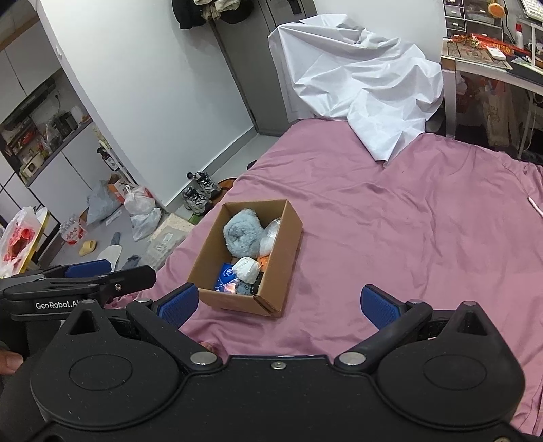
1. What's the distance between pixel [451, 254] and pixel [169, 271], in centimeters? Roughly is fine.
63 cm
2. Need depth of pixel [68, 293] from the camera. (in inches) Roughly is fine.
4 in
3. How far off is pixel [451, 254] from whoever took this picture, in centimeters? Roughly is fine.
38 cm
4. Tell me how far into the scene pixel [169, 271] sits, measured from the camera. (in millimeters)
594 mm
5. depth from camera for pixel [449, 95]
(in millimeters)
566 mm
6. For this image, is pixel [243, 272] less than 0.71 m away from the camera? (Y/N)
Y
